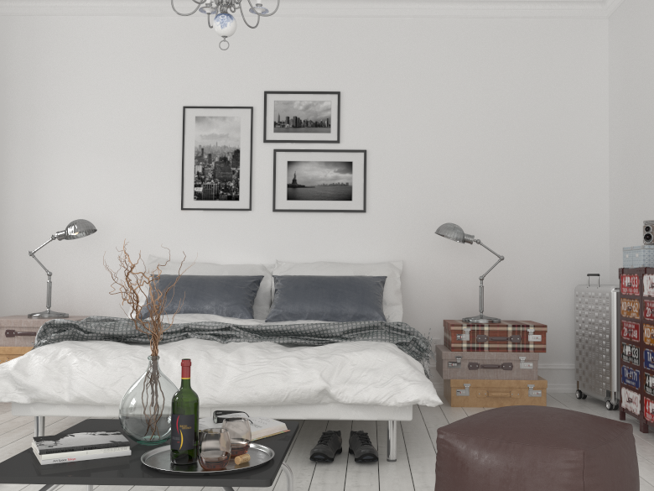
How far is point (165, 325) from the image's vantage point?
4122mm

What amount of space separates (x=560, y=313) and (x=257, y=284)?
231cm

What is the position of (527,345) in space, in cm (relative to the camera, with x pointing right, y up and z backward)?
(135, -67, -493)

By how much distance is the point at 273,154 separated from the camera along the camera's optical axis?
579 centimetres

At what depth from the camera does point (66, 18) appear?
5938 mm

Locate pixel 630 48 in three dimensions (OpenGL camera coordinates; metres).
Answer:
(2.16, 1.40, -5.18)

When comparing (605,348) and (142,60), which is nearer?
(605,348)

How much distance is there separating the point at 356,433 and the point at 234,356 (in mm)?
691

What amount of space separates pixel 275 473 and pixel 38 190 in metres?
4.45

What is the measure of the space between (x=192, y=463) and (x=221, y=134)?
12.9ft

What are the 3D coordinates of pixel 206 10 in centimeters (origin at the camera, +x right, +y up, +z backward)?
(-59, 115, -368)

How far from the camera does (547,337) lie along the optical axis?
5.62 m

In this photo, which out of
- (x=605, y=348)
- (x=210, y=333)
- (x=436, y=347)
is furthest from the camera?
(x=436, y=347)

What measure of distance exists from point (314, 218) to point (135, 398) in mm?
3466

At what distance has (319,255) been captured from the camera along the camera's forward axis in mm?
5749

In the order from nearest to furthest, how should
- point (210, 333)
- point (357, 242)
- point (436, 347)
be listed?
point (210, 333), point (436, 347), point (357, 242)

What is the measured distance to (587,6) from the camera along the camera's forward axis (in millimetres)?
5678

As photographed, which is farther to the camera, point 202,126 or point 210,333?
point 202,126

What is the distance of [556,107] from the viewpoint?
5.69m

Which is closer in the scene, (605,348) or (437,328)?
(605,348)

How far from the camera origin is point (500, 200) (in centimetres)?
568

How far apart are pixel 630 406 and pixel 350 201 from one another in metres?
2.50

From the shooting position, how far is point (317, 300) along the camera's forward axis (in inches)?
199
